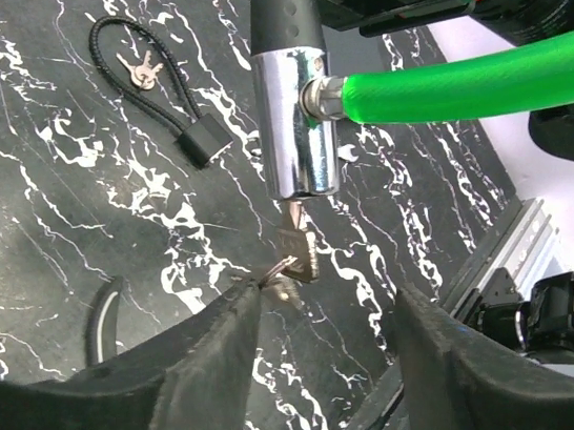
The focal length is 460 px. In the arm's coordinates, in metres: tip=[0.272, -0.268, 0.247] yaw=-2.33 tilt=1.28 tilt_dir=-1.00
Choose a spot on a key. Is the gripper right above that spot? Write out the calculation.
Key: at (295, 237)
Going straight down, the gripper lands at: (125, 340)
Offset right in the picture ≈ -0.022 m, ignoring height (the point only appears right of the landing spot because of the viewpoint)
Offset up in the picture ≈ 0.011 m
Picture right, in the arm's axes = (cos(yaw), sin(yaw)) = (cos(-2.33), sin(-2.33)) = (-0.688, -0.725)
Picture up, in the arm's axes = (-sin(yaw), cos(yaw)) = (0.725, -0.688)
Move = offset right * picture right + offset up * picture up = -0.022 * (-0.688, -0.725) + 0.011 * (0.725, -0.688) = (0.023, 0.008) m
New position = tip + move = (0.272, -0.268) + (0.023, 0.008) = (0.295, -0.260) m
Distance to move = sqrt(0.023^2 + 0.008^2) = 0.024 m
Lined up (within 0.02 m)? 0.024 >= 0.02, so no
